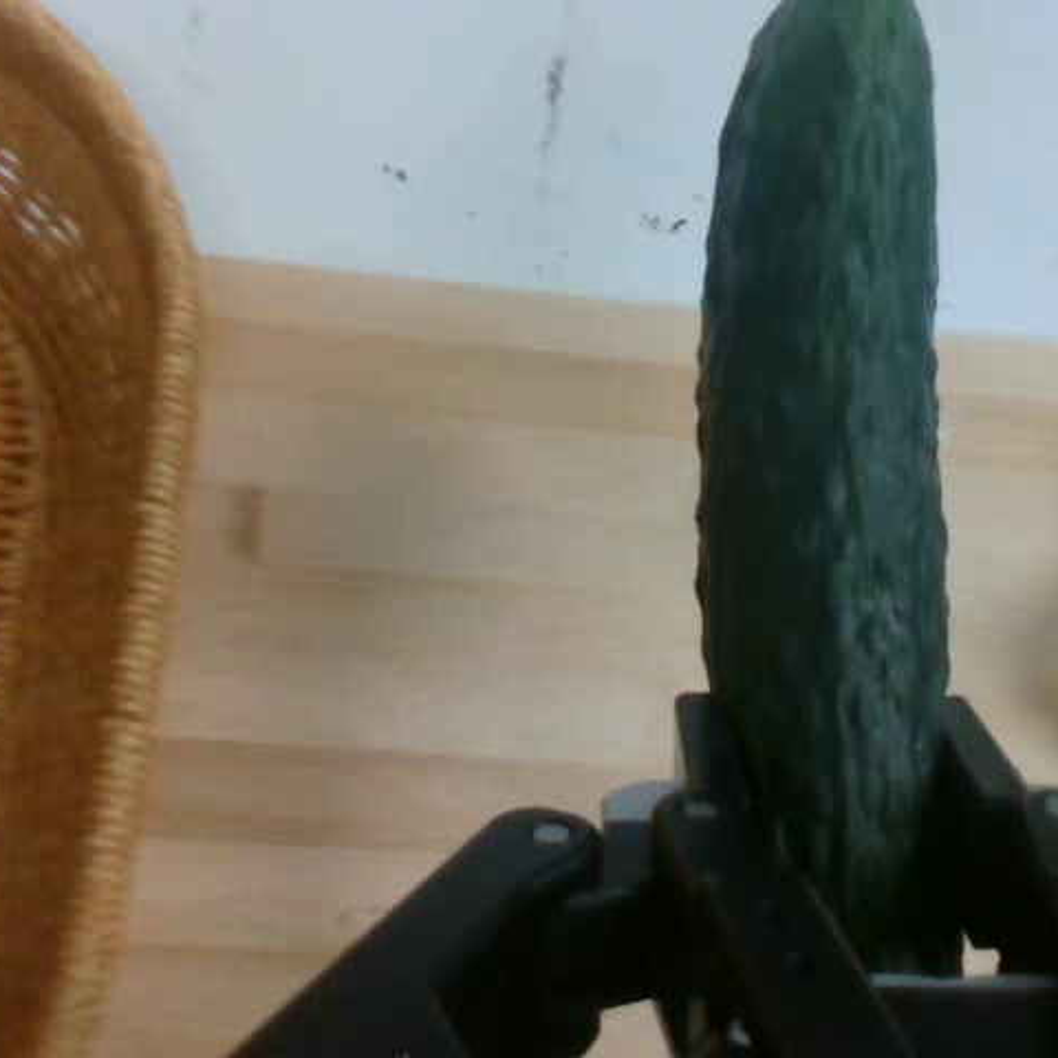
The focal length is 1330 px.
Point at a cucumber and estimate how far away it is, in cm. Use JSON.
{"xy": [823, 483], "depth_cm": 15.1}
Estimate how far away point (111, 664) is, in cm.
26.2
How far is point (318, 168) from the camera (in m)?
0.403
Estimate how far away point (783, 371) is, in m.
0.154
